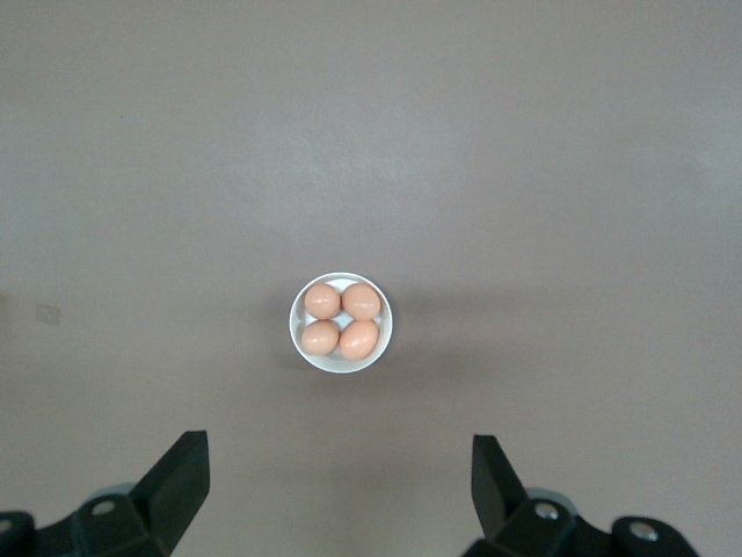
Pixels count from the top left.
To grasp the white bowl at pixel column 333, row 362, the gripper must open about 12 cm.
